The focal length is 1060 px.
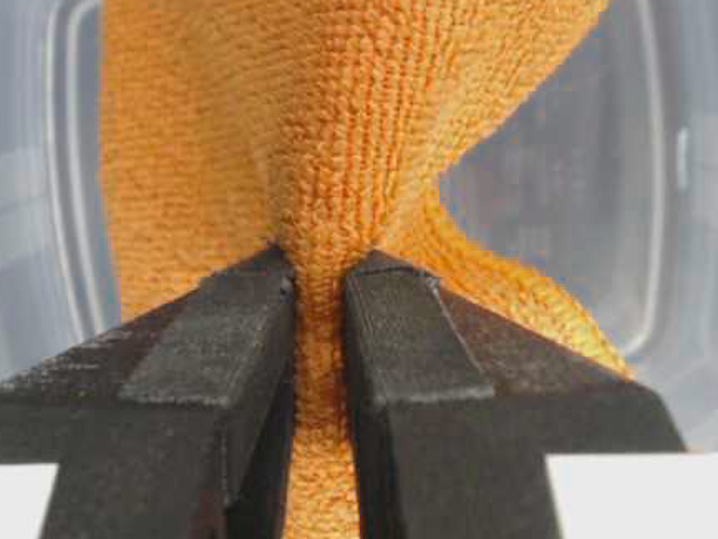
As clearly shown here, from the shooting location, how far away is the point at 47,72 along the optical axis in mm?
261

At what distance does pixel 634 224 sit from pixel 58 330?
0.151 meters

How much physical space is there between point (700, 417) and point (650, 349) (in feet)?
0.068

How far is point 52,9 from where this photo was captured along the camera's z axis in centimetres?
25.4

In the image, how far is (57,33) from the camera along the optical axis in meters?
0.257

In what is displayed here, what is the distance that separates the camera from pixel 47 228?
0.896 ft

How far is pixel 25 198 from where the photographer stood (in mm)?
269

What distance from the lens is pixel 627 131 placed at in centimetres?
26.1

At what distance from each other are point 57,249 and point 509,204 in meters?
0.118

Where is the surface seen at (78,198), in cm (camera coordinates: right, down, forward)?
(-7.2, -1.8, 27.1)

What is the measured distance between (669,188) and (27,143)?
6.35 inches

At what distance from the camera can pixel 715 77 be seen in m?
0.252

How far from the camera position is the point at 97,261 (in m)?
0.274

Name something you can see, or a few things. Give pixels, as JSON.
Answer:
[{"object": "towel", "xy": [360, 43]}]

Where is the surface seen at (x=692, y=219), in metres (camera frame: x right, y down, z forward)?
(0.082, -0.012, 0.261)
